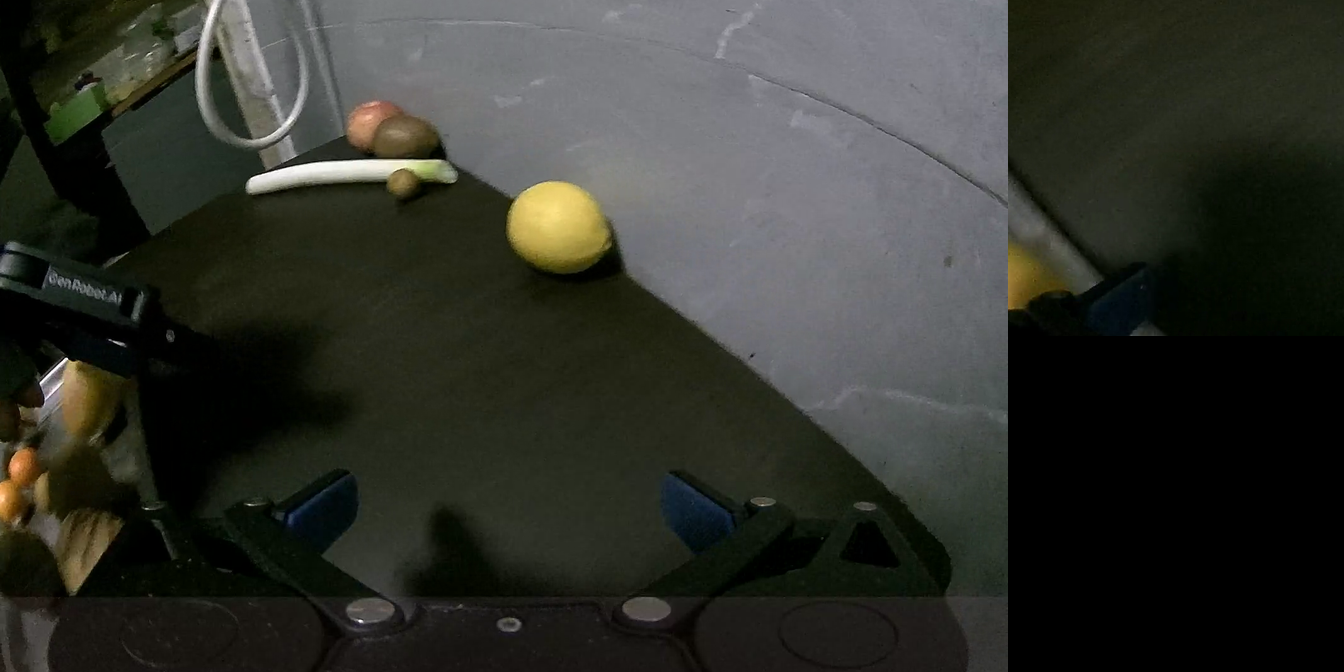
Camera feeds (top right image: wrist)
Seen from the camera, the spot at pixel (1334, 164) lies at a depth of 0.21 m.
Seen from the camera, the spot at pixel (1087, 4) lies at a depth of 0.26 m.
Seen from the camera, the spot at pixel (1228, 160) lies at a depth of 0.22 m.
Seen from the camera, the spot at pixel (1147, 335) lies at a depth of 0.18 m.
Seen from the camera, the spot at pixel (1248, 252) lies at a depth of 0.20 m.
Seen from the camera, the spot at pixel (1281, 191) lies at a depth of 0.21 m.
